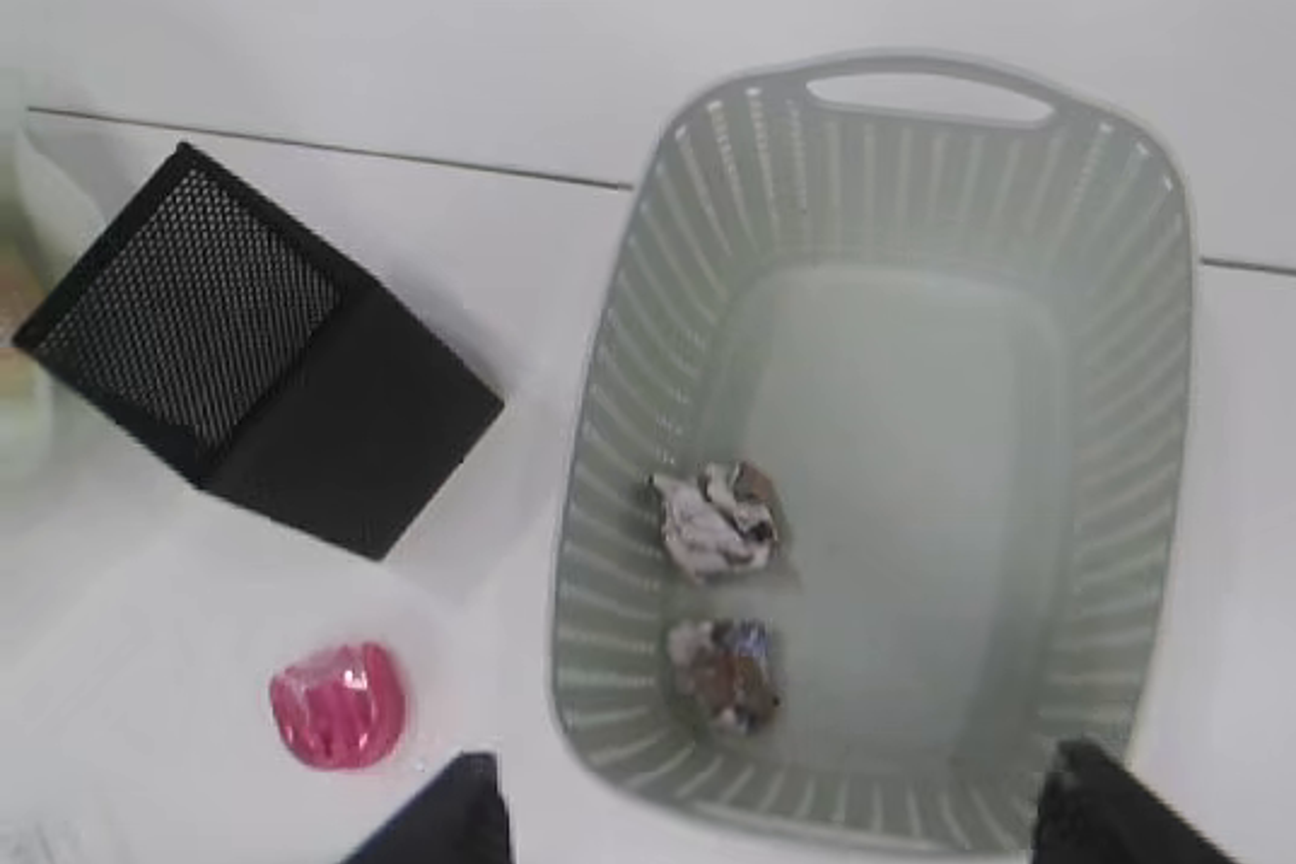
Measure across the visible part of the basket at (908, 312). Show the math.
Real size ≈ 15.9 cm
Opposite edges: (583, 402), (1176, 495)
Apparent size = √((1176 − 583)² + (495 − 402)²) = 600 px
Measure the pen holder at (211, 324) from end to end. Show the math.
Real size ≈ 12.7 cm
Opposite edges: (101, 237), (431, 497)
Apparent size = √((431 − 101)² + (497 − 237)²) = 420 px
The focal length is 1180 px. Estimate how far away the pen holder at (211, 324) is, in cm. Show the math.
Distance from the camera = focal length × real size / apparent size = 1180 × 12.7 / 420 = 35.7 cm
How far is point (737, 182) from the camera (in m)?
0.371
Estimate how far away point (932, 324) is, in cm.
40.4
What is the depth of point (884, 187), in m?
0.377
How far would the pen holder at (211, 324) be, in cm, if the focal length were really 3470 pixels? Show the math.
Distance from the camera = focal length × real size / apparent size = 3470 × 12.7 / 420 = 104.9 cm
